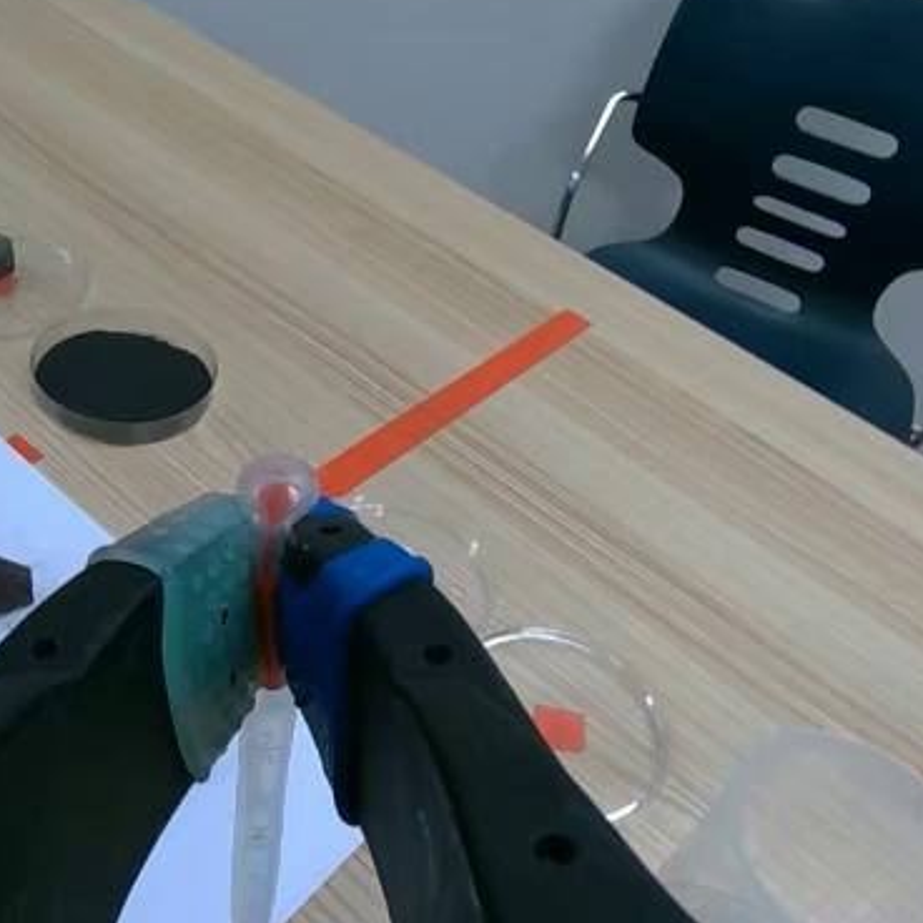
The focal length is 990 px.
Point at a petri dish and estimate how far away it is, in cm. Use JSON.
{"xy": [595, 713], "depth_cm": 40.1}
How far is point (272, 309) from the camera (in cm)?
54.6
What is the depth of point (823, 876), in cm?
37.0
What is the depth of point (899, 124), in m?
1.019
